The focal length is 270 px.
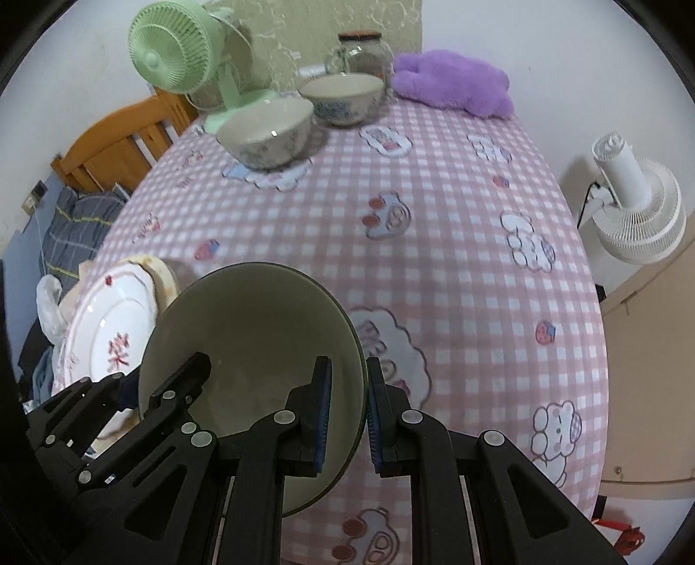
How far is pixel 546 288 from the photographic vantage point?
211mm

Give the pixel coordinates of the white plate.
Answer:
(109, 330)

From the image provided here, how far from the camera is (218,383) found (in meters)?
0.144

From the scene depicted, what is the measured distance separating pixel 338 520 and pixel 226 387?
0.423ft

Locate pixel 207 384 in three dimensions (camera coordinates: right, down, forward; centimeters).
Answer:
(-8.4, 5.3, 14.2)

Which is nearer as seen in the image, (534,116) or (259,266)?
(259,266)

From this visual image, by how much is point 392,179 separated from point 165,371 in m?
0.290

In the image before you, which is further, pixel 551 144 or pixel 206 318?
pixel 551 144

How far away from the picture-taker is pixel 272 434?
0.227ft

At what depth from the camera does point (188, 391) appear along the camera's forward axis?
0.115 metres

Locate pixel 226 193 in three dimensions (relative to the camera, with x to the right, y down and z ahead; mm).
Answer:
(-155, -136, 306)

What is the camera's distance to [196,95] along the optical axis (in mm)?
457

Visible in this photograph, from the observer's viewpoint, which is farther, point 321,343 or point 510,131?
point 510,131

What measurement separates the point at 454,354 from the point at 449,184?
199 millimetres

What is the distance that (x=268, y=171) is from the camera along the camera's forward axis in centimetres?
31.5

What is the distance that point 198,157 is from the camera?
365 millimetres

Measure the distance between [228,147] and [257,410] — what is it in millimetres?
272

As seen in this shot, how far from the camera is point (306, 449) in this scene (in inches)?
2.67
